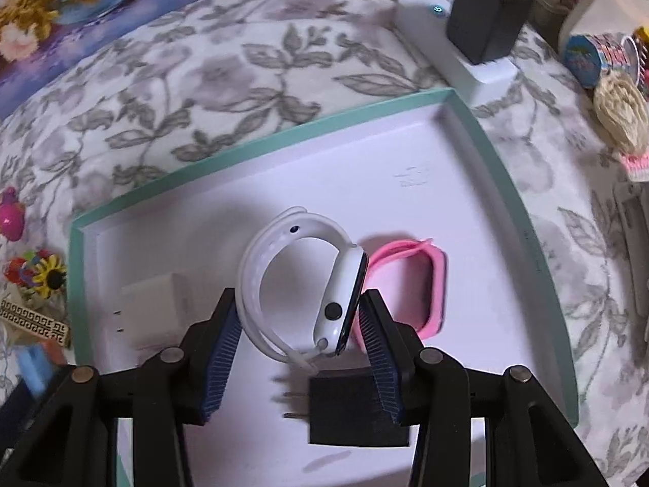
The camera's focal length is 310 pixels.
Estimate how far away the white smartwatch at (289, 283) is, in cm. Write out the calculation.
True size ≈ 4.6 cm
Edges: (239, 266), (356, 307)
Size in pixels = √((356 - 239)² + (307 - 266)²) = 124 px
Distance = focal length × true size / size in pixels = 310 × 4.6 / 124 = 11.5 cm
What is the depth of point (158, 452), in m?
0.043
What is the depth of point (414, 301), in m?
0.161
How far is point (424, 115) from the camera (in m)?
0.194
